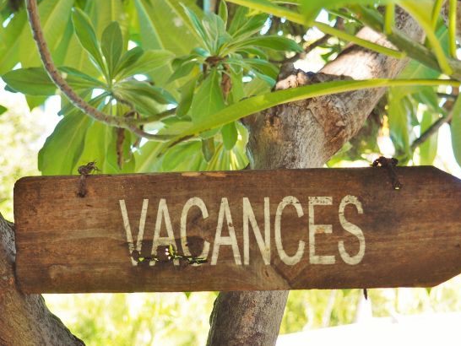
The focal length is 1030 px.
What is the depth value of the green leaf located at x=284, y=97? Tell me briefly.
Looks like 4 feet.

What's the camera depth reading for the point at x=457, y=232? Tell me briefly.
I'd say 4 feet.

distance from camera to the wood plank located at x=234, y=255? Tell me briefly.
Looks like 4 feet.

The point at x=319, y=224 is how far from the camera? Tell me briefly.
Depth: 4 feet.

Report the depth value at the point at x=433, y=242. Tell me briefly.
4 feet or so.

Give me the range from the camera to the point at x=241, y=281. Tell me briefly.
It's 4 feet away.

